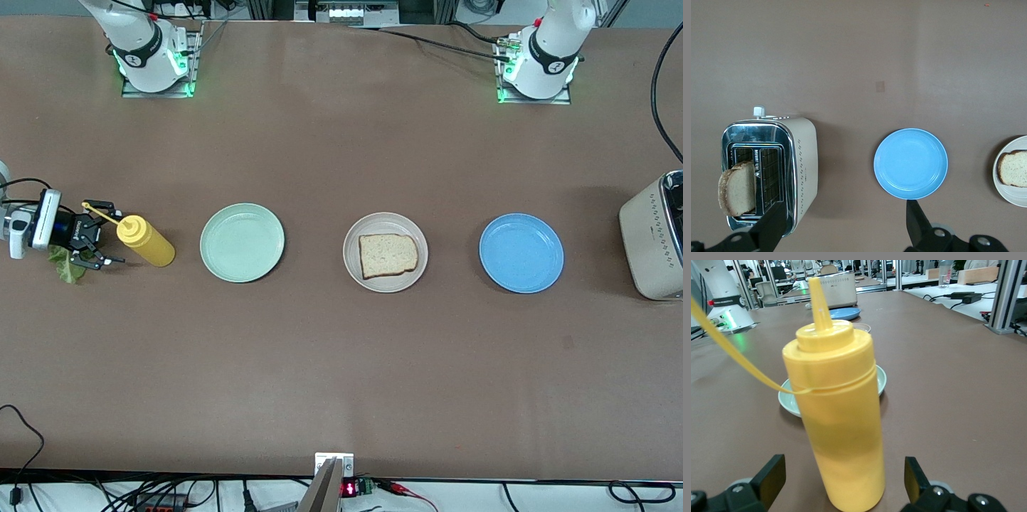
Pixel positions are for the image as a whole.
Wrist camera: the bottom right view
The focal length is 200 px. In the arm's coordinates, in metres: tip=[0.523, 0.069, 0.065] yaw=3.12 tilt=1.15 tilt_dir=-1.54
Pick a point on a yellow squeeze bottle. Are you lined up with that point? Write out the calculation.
Yellow squeeze bottle: pixel (840, 418)
Where the gripper would land if lowered vertically: (847, 461)
Gap right in the image ≈ 0.006 m, ignoring height (the point only appears left of the landing spot because of the viewpoint)
Gap up in the image ≈ -0.017 m, ignoring height (the point only appears above the landing spot because of the viewpoint)
Image right, in the arm's axes = (cos(yaw), sin(yaw)) = (cos(3.12), sin(3.12)) = (-1.000, 0.022)
Image up, in the arm's axes = (-sin(yaw), cos(yaw)) = (-0.022, -1.000)
Move = gap right × image right + gap up × image up = 0.006 × (-1.000, 0.022) + (-0.017) × (-0.022, -1.000) = (-0.006, 0.017) m
New position = tip + move = (0.523, 0.069) + (-0.006, 0.017) = (0.517, 0.086) m
Distance to move = √((-0.006)² + 0.017²) = 0.018 m
Lined up (within 0.02 m)? 0.018 < 0.02, so yes
